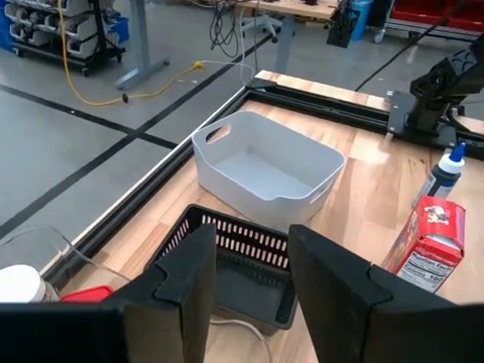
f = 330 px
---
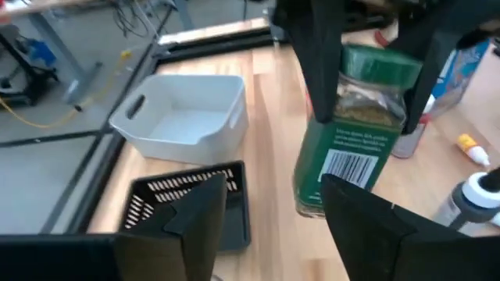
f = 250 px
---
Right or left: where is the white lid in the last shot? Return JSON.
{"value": "right"}
